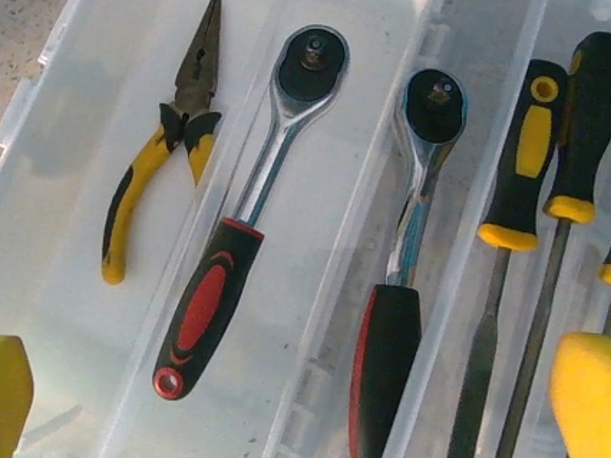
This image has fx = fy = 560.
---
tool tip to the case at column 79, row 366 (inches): 9.0
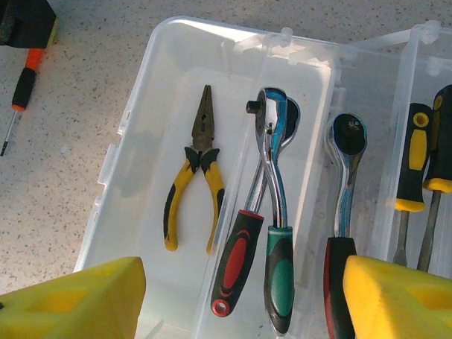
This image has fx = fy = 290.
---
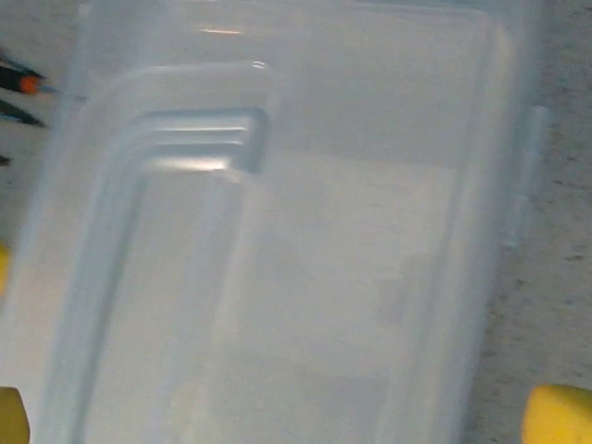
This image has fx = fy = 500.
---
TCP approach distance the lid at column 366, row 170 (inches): 6.8
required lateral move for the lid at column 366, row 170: right
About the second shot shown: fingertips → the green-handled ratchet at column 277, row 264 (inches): 3.4
